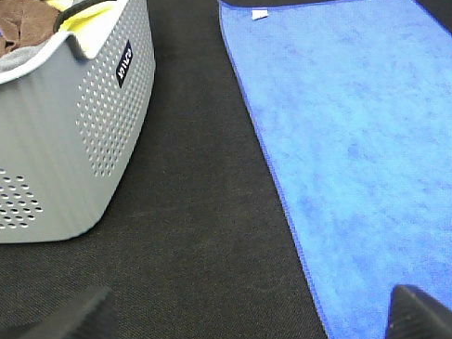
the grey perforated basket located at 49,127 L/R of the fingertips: Left.
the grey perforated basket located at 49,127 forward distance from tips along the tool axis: 24.2 cm.
